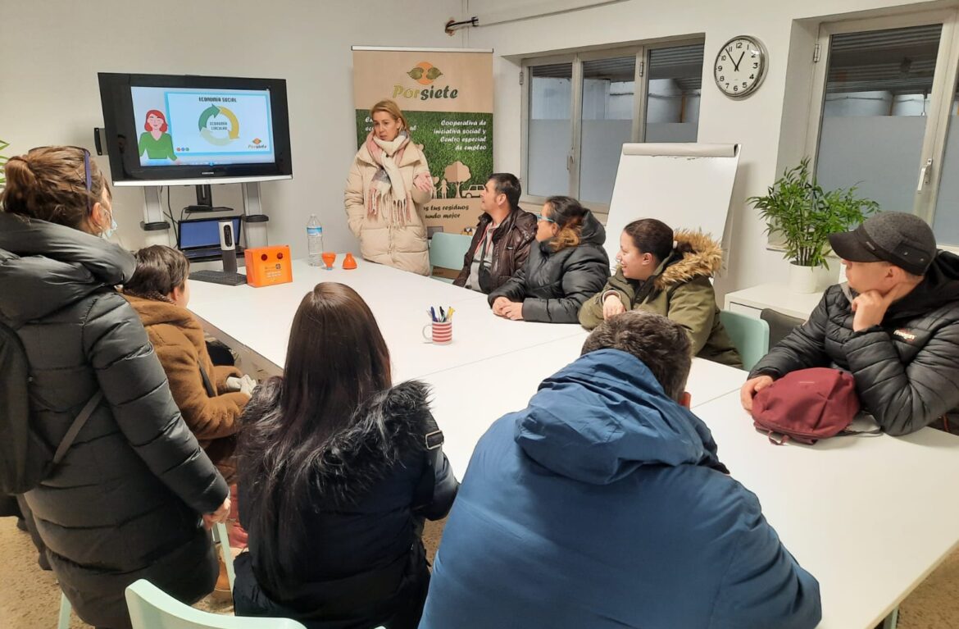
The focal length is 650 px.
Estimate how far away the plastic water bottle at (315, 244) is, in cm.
402.3
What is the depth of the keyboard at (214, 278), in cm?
356.2
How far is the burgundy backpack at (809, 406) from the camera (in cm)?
167.2
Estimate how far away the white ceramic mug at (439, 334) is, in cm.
247.5
